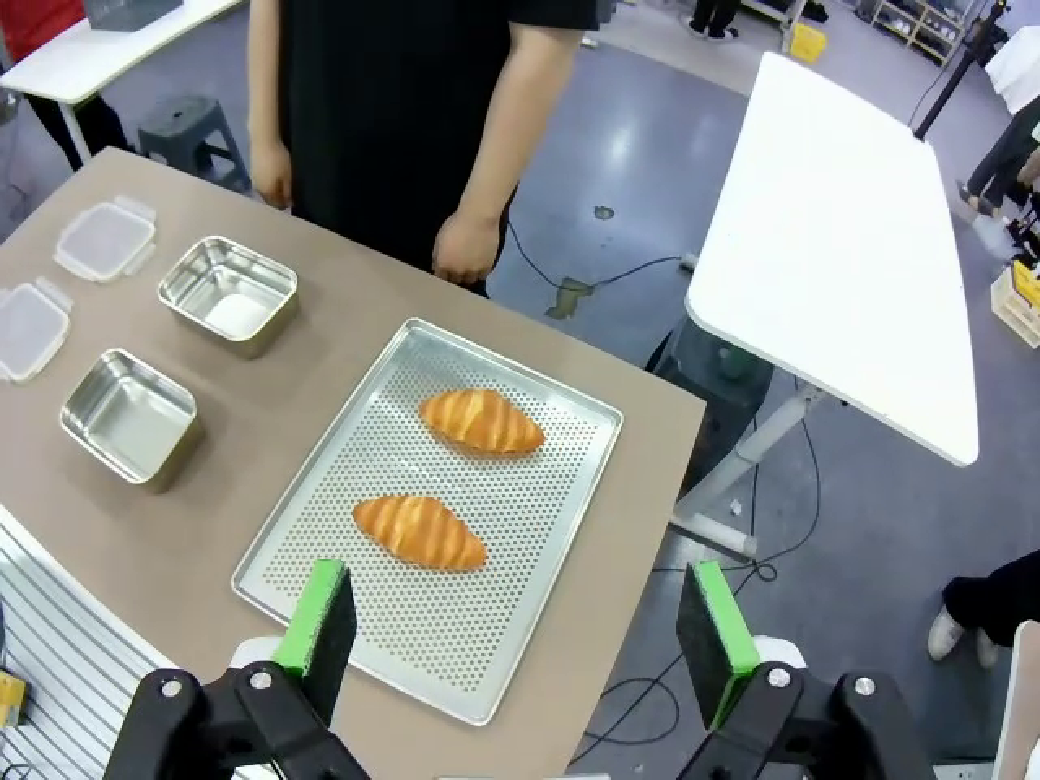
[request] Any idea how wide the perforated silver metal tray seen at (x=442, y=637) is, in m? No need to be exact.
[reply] 0.31 metres.
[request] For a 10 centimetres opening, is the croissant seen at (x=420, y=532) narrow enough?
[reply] Yes.
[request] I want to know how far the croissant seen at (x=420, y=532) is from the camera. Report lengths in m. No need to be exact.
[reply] 0.58 metres.
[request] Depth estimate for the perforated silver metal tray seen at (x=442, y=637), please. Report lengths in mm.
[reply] 574 millimetres.
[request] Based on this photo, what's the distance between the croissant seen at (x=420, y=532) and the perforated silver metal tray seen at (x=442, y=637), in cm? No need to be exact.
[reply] 11 centimetres.
